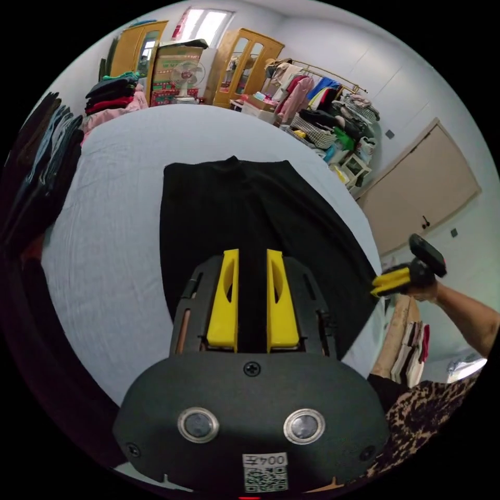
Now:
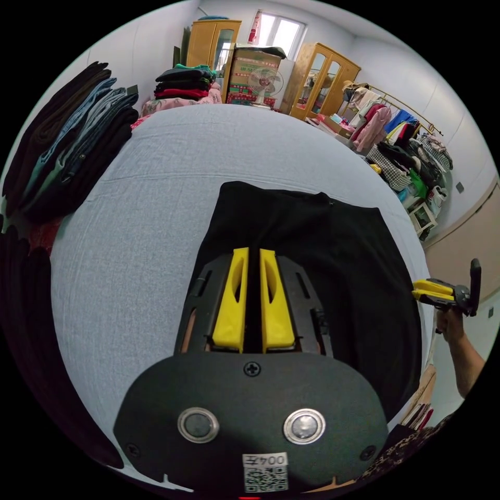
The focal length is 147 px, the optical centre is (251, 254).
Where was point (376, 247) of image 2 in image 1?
[288, 185]
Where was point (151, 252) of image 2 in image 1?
[129, 220]
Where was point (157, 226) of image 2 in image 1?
[128, 204]
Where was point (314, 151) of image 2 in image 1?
[232, 131]
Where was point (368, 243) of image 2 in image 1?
[279, 183]
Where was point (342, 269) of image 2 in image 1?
[259, 200]
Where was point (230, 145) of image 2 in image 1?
[165, 142]
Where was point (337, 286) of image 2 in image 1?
[258, 211]
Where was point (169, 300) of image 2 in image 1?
[148, 242]
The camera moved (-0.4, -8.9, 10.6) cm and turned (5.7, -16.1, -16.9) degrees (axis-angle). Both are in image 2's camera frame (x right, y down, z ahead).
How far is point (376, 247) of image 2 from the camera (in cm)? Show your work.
Same point in image 1: (288, 185)
Lens distortion: too large to triangulate
Estimated depth ≈ 24.0 cm
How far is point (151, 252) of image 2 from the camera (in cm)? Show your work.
Same point in image 1: (129, 220)
Lens distortion: too large to triangulate
Estimated depth ≈ 16.3 cm
